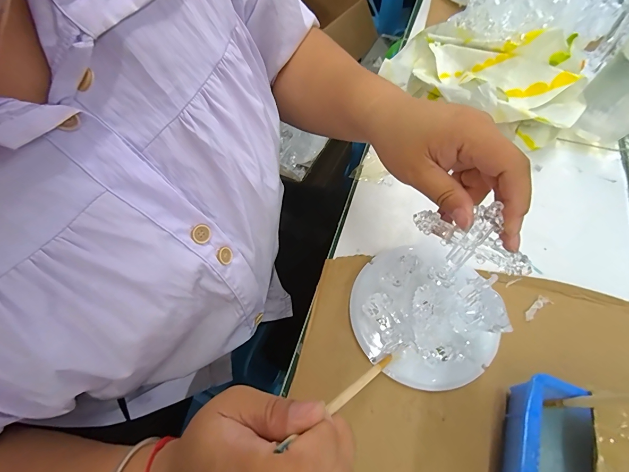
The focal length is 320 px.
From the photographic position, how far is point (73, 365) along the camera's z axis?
0.177m

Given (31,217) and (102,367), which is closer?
(31,217)

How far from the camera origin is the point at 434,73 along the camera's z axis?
421mm

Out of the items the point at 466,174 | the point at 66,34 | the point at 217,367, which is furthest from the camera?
the point at 217,367

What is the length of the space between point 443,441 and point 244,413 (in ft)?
0.580

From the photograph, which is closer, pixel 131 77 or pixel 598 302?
pixel 131 77

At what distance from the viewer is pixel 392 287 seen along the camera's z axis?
0.978 ft

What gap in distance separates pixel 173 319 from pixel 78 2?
0.579 feet

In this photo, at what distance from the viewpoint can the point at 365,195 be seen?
14.77 inches

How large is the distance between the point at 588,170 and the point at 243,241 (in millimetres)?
407

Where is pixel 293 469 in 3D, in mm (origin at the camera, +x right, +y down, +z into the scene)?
(-8, 90, 125)

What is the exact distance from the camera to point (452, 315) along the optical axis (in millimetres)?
287

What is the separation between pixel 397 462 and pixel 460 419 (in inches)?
2.36

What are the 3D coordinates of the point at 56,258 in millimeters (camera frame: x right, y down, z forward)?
(-131, 11, 164)

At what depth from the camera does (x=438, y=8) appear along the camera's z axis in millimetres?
593

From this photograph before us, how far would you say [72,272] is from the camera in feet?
0.553

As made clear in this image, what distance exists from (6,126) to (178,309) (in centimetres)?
12.8

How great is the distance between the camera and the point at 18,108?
14.7cm

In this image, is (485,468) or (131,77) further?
(485,468)

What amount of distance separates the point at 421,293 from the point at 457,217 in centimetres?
9.6

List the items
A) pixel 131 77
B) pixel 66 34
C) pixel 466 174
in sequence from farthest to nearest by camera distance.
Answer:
pixel 466 174 > pixel 131 77 > pixel 66 34

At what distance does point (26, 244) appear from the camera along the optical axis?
15.7cm

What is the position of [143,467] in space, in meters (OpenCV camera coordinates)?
(-0.104, 0.141, 0.196)
